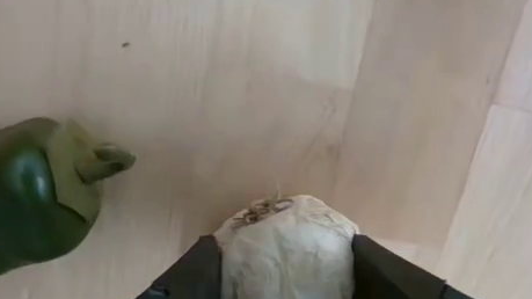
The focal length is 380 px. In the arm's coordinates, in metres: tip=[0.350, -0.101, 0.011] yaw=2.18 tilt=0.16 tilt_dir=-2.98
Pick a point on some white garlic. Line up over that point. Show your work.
White garlic: at (289, 268)
Spot straight below the gripper: (282, 259)
Offset right in the image: about -0.001 m
Offset up in the image: about 0.003 m
Image right, in the arm's axes = (cos(yaw), sin(yaw)) = (cos(2.18), sin(2.18)) = (-0.572, 0.820)
Image up, in the arm's axes = (-sin(yaw), cos(yaw)) = (-0.820, -0.572)
Move = offset right * image right + offset up * image up = -0.001 * (-0.572, 0.820) + 0.003 * (-0.820, -0.572) = (-0.002, -0.003) m
New position = tip + move = (0.350, -0.101) + (-0.002, -0.003) = (0.348, -0.104) m
Distance to move = sqrt((-0.002)^2 + (-0.003)^2) = 0.004 m
Already lined up (within 0.02 m)? 0.004 < 0.02, so yes
